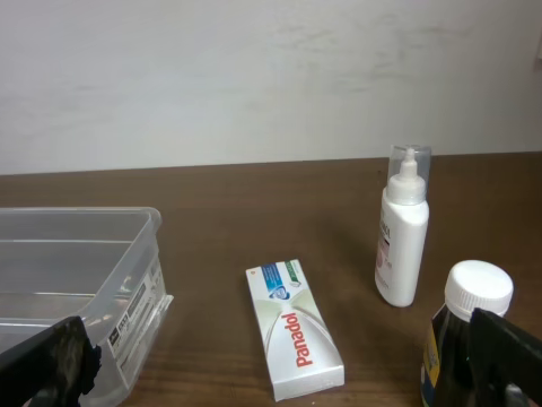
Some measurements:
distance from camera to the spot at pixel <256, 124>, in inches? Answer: 24.1 inches
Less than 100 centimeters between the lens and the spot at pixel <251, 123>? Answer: Yes
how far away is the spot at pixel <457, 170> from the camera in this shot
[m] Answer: 0.555 meters
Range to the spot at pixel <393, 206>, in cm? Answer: 28.9 centimeters
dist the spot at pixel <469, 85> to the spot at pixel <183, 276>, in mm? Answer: 494 millimeters
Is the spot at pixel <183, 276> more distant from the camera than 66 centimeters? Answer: No
